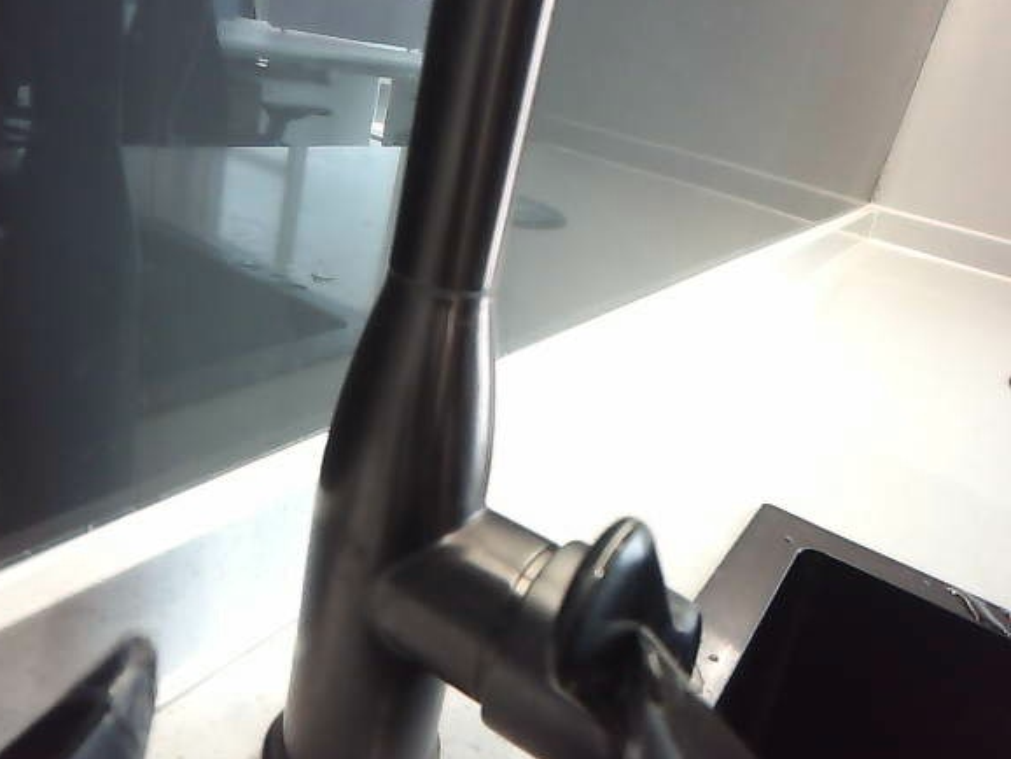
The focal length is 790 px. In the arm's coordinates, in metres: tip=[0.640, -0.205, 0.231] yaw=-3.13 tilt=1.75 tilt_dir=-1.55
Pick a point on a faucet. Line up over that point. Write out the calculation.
Faucet: pixel (429, 591)
Going straight down, the gripper lands: below the picture
Gap right in the picture ≈ 0.005 m
Gap up in the picture ≈ 0.070 m
Picture right, in the arm's axes = (cos(yaw), sin(yaw)) = (cos(-3.13), sin(-3.13)) = (-1.000, -0.012)
Picture up, in the arm's axes = (-sin(yaw), cos(yaw)) = (0.012, -1.000)
Move = gap right · picture right + gap up · picture up = 0.005 · (-1.000, -0.012) + 0.070 · (0.012, -1.000) = (-0.004, -0.070) m
Goal = tip + move = (0.640, -0.205) + (-0.004, -0.070) = (0.636, -0.275) m
Length of the move = √((-0.004)² + (-0.070)²) = 0.070 m
Lined up before the move (within 0.02 m)? 0.070 ≥ 0.02, so no
